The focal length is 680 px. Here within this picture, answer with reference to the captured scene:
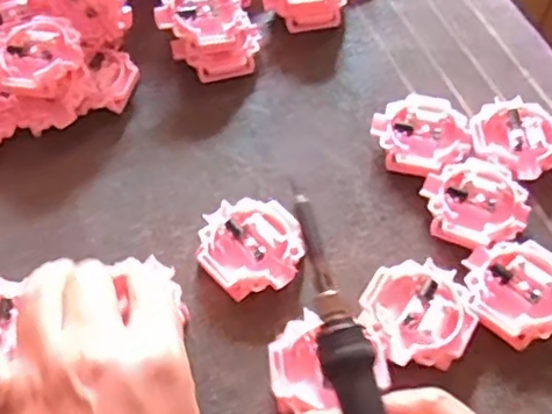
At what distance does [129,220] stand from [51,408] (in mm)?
147

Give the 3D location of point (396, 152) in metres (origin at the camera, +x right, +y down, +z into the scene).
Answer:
(0.068, -0.031, 0.384)

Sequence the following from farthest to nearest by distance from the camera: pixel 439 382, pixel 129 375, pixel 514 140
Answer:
pixel 514 140 > pixel 439 382 > pixel 129 375

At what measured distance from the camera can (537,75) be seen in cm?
43.6

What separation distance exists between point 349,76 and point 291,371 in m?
0.206

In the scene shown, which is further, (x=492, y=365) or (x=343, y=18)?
(x=343, y=18)

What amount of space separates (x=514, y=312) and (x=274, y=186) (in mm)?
142

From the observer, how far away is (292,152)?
40.0 centimetres

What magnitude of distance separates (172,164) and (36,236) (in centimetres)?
8.6

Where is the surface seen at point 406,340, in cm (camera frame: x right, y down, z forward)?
(6.2, 6.3, 32.4)

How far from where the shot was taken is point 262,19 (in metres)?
0.463

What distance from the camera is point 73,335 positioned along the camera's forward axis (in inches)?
10.21

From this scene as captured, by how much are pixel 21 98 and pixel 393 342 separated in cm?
26.2

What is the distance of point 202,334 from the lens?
1.107ft

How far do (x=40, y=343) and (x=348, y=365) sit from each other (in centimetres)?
11.8

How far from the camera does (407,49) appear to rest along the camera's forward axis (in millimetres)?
448

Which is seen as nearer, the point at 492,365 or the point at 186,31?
the point at 492,365

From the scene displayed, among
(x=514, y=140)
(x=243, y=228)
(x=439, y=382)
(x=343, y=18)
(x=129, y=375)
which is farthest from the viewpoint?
(x=343, y=18)

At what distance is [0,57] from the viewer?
400 millimetres

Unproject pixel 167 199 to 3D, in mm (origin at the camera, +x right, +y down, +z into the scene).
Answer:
(-61, -4, 382)

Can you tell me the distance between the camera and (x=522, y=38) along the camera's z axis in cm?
45.5

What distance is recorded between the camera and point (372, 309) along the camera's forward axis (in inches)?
13.01

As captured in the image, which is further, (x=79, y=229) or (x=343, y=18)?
(x=343, y=18)
